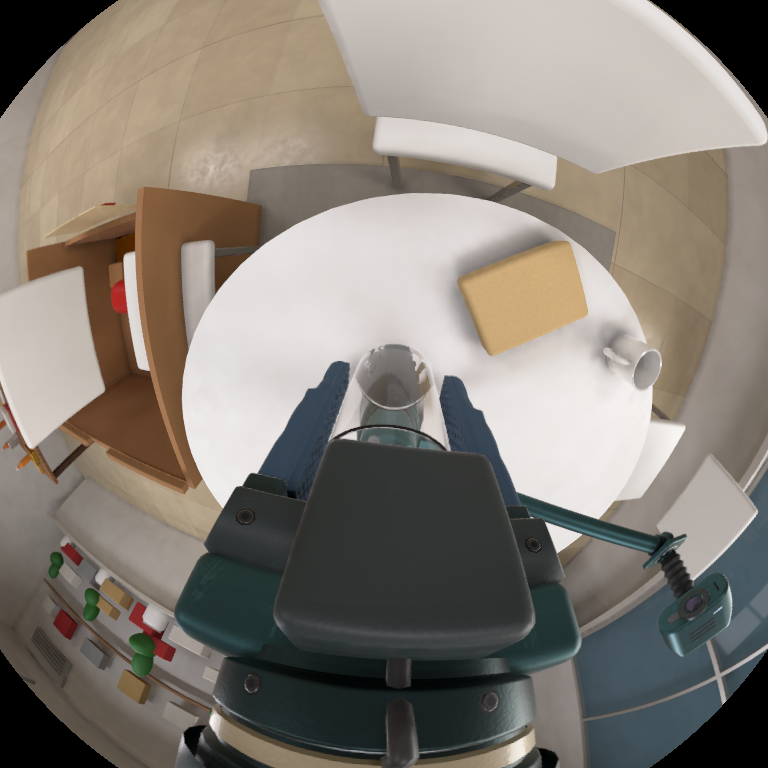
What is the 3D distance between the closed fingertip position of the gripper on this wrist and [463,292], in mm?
246

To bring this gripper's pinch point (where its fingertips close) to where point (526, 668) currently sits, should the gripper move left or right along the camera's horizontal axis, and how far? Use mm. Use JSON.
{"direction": "right", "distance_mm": 19}

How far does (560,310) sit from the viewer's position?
0.341 m

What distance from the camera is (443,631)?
2.1 centimetres

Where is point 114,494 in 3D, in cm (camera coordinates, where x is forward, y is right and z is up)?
(233.7, -363.8, -149.2)

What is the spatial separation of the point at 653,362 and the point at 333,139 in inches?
49.23

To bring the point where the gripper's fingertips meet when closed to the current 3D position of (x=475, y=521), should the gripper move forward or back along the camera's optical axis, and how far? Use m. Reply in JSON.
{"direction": "back", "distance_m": 0.133}

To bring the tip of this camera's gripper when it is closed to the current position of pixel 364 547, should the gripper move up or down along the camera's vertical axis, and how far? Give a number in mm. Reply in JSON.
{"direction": "down", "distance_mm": 22}

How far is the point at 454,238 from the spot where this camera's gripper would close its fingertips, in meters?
0.297

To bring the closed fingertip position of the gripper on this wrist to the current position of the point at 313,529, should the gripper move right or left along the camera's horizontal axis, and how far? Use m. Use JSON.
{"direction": "left", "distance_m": 0.016}

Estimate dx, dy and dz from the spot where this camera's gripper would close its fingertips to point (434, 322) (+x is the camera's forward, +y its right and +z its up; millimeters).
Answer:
(250, 70, 92)

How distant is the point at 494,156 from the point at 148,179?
1.678m

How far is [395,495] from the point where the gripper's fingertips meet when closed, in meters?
0.131

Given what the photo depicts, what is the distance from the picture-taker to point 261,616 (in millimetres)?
34

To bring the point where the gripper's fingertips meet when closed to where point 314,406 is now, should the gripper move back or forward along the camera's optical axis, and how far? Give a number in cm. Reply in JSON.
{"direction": "back", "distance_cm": 5.3}

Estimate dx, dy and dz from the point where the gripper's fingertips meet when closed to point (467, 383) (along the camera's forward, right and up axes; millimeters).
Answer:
(291, 133, -1)

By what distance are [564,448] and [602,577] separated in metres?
2.342

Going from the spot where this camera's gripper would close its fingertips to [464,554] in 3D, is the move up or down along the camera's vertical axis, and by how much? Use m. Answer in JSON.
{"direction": "down", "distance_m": 0.024}

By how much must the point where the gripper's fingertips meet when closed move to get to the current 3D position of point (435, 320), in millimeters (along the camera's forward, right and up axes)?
(248, 72, 95)

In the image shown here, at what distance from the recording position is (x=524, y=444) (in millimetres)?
508
